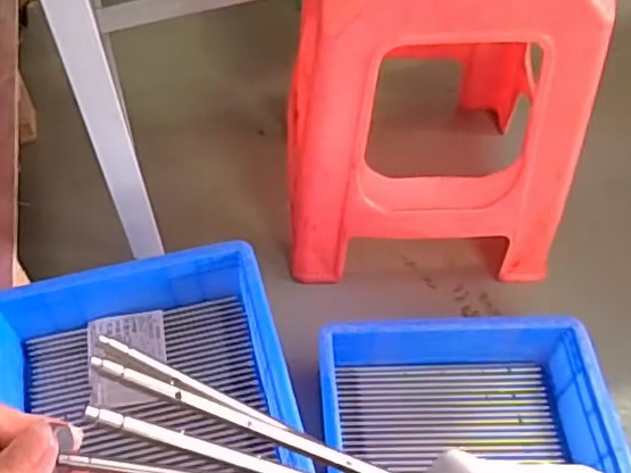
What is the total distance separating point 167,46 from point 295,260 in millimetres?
691

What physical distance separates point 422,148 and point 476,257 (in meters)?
0.306

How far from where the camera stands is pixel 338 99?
74.3cm

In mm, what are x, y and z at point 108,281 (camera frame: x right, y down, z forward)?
(-228, 49, 731)

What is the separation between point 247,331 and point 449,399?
26.3 cm

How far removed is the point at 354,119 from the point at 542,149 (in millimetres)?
214

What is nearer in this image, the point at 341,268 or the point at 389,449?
the point at 389,449

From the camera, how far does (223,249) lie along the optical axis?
0.765 m

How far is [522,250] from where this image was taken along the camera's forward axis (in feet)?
3.030

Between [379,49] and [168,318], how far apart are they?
380 mm

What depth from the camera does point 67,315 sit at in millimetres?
778

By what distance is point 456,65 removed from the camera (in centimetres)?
112.3

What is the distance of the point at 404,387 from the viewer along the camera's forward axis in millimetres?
857

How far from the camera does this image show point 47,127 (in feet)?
3.694

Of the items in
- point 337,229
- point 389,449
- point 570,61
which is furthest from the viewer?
point 337,229

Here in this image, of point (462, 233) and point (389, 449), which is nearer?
point (389, 449)

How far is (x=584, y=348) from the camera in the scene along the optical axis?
0.805m

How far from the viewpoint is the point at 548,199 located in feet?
2.799

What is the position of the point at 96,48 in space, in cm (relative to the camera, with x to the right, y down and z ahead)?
(-21.0, -18.0, 63.0)

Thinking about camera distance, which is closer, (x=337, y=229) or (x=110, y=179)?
(x=110, y=179)

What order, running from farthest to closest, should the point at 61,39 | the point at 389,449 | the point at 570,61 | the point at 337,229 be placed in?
the point at 337,229
the point at 389,449
the point at 570,61
the point at 61,39

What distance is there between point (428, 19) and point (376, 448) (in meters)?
0.473

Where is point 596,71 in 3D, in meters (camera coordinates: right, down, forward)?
(0.279, -0.167, 0.724)
